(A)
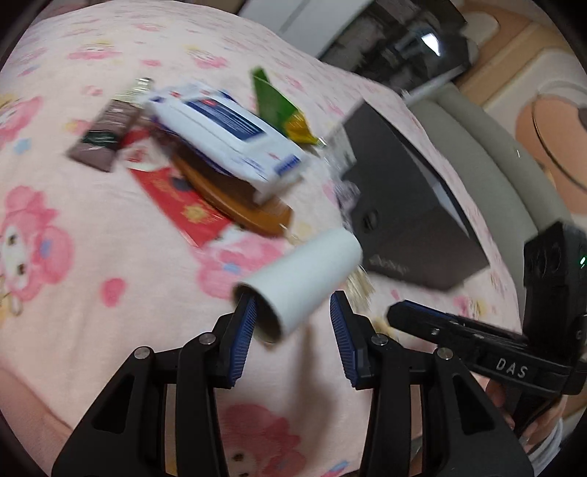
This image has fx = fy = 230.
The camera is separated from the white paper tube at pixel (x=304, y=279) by 122 millimetres.
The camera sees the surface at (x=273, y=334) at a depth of 132 millimetres.
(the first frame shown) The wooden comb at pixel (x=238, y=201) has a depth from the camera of 168 millimetres.
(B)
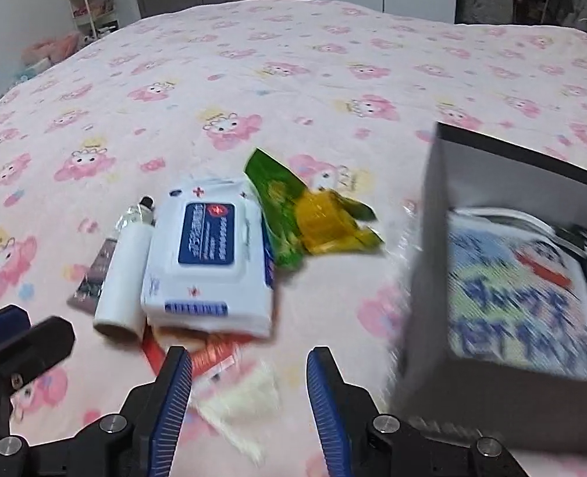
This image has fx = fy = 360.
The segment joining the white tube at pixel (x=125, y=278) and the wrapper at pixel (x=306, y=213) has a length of 166 millimetres.
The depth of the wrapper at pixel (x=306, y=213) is 323 millimetres.
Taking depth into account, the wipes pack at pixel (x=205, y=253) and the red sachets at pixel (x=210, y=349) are 76 millimetres apart.
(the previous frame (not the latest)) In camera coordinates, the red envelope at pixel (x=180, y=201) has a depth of 150 millimetres.
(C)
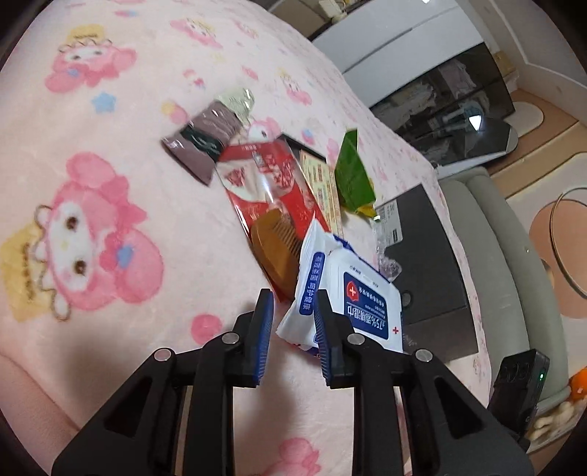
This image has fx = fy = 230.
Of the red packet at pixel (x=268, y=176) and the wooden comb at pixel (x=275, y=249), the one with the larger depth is the red packet.
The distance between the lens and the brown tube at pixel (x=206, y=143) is 145 millimetres.
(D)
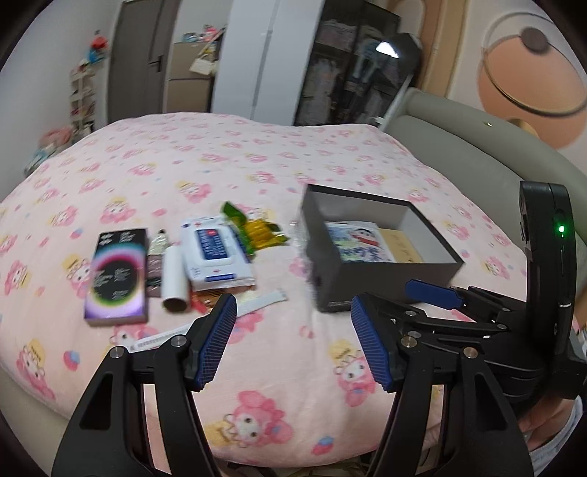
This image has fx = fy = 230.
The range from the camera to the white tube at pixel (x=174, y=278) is 288 millimetres.
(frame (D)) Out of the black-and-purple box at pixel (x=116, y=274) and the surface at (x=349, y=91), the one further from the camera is the surface at (x=349, y=91).
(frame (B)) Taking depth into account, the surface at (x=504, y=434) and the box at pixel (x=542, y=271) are 148 millimetres apart.
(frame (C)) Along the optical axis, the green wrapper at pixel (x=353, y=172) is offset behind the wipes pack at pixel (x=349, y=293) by 88 millimetres.
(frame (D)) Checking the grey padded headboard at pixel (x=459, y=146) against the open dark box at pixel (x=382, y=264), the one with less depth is the open dark box.
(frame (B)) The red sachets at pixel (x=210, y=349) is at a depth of 257 millimetres.
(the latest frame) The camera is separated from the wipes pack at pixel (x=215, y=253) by 342 millimetres.
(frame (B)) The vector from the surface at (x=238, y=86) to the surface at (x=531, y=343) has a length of 539 millimetres.
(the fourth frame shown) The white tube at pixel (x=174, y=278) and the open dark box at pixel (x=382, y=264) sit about 297 millimetres from each other.
